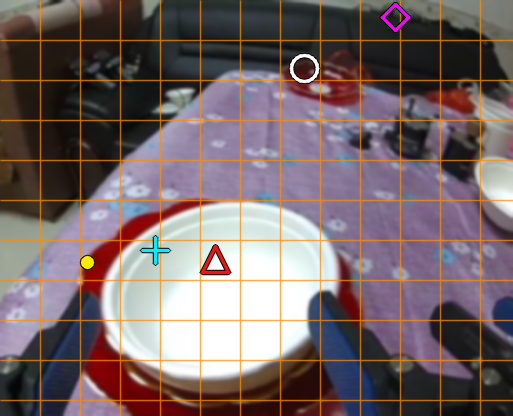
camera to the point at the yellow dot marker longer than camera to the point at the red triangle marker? no
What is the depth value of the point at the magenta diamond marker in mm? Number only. 1347
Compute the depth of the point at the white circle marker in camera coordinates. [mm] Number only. 695
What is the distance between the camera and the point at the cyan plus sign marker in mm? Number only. 249
